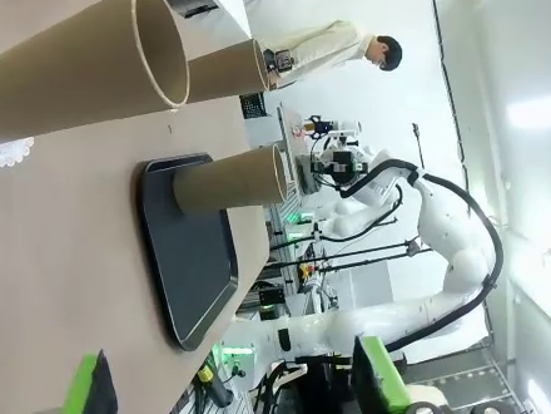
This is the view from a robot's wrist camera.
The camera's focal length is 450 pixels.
Question: which one closer to camera, point (x=303, y=98) or point (x=368, y=291)?
Answer: Point (x=368, y=291).

Question: Does point (x=264, y=304) sit beyond the 4.6 ft mark from the camera?
Answer: Yes.

Question: Point (x=84, y=15) — depth, in feet?
Answer: 0.8 ft.

Question: how far away is point (x=529, y=271) from the camera in this shot
Use feet.
Answer: 11.0 ft.

